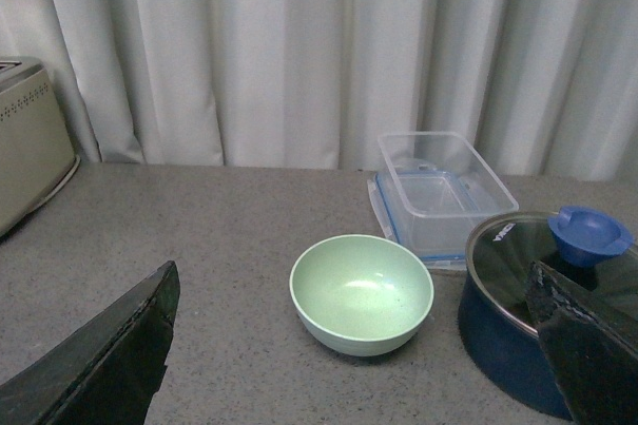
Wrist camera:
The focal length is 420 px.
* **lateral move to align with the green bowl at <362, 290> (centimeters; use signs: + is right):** 4.7
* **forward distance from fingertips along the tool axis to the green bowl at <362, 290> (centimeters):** 24.9
